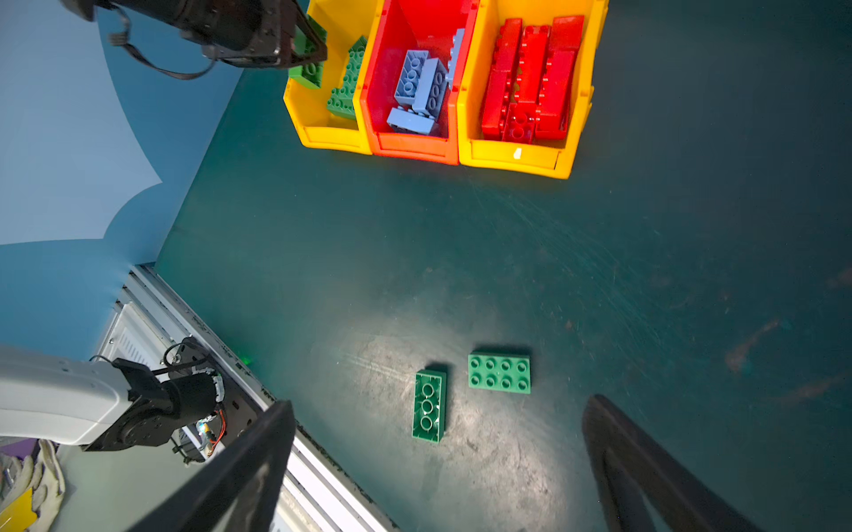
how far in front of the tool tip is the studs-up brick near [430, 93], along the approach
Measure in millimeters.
353 millimeters.
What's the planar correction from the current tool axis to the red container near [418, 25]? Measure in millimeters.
Left: 5 millimeters and up: 155 millimeters.
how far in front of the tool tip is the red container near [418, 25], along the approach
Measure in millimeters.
404 millimeters.
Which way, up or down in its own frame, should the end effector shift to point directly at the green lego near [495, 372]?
Down.
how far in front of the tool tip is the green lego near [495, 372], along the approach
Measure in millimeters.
164 millimeters.
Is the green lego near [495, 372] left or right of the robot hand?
Right.
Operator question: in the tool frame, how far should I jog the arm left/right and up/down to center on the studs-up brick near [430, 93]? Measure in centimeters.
Right: 1.0 centimeters and up: 8.1 centimeters.
